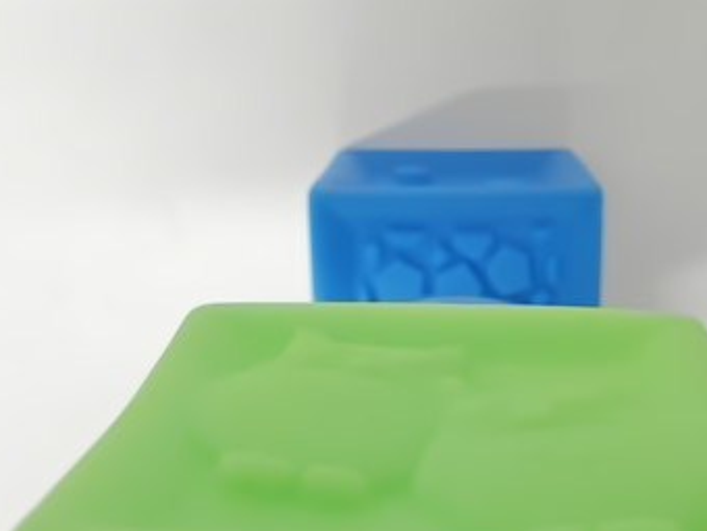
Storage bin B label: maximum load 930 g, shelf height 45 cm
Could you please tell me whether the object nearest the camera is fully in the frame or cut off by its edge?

The nearest object is cut off by the edge of the frame.

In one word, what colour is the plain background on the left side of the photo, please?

White

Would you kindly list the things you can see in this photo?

There is a green block with raised shapes on it and a blue block with a raised pattern.

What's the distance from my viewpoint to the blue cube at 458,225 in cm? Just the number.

19.5

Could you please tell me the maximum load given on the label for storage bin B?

The maximum load for storage bin B is 930 g.

